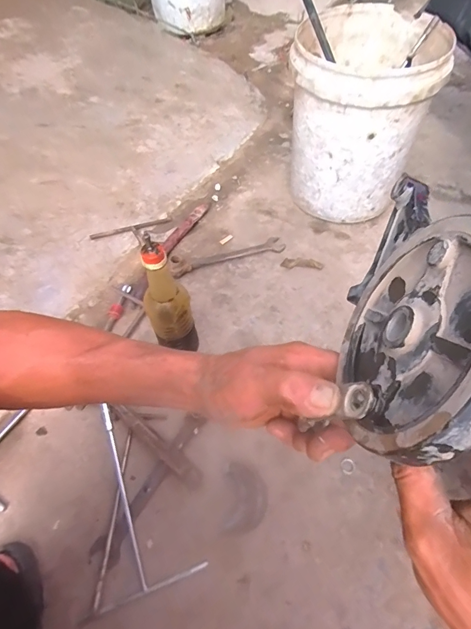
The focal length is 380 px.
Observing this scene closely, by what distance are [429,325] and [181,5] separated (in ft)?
5.50

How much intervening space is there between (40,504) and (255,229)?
0.72m

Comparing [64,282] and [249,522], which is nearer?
[249,522]

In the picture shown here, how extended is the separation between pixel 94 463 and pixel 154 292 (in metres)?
0.31

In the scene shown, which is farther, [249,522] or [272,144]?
[272,144]

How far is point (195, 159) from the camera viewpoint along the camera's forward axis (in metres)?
1.05

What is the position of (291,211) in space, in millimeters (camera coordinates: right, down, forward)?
(149, -272, 1001)

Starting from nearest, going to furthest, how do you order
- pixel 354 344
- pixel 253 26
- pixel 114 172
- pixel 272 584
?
pixel 354 344
pixel 272 584
pixel 114 172
pixel 253 26

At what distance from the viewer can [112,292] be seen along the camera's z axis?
0.83m

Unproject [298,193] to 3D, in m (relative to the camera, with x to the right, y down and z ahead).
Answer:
(0.158, -0.306, 0.959)

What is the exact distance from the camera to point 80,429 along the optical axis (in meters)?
0.69

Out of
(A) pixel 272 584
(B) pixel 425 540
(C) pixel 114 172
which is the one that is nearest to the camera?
(B) pixel 425 540

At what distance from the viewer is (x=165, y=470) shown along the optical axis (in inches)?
25.23

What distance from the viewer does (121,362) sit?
304 millimetres

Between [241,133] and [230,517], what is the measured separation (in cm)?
101.9

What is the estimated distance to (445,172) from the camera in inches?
41.98

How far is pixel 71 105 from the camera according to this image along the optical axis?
105.5cm

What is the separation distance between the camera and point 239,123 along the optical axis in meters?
1.16

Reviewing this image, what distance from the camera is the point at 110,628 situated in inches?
21.39

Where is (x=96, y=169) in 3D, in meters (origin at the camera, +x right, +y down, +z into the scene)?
(-0.348, -0.363, 0.960)

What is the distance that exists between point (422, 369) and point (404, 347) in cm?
1.6

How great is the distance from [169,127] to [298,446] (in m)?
1.03

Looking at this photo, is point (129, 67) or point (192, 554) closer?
point (192, 554)
